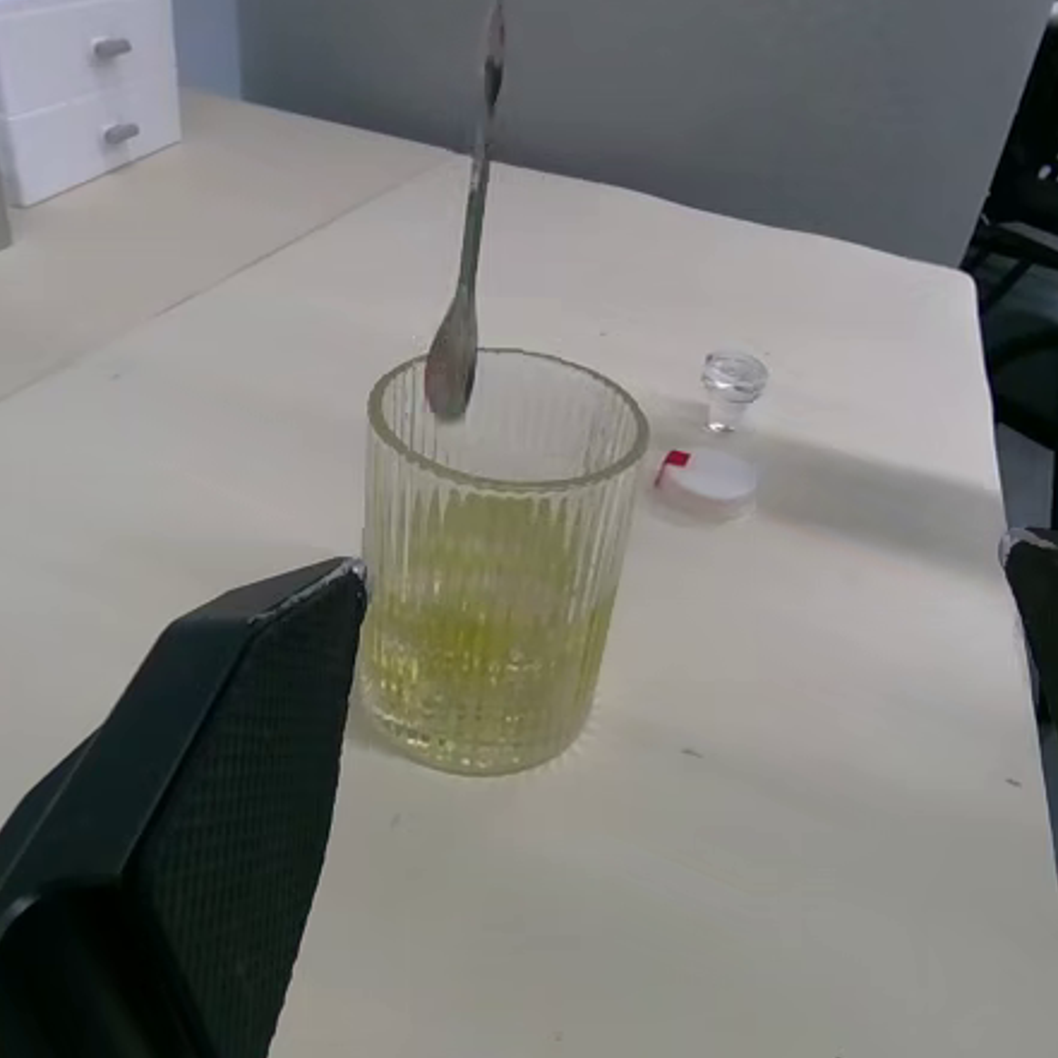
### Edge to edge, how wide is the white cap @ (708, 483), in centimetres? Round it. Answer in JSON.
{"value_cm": 4}

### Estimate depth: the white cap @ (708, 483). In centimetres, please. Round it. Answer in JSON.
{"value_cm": 39}

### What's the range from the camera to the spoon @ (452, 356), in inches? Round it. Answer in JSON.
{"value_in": 10}

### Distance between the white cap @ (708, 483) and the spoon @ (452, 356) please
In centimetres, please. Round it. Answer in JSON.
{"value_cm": 17}

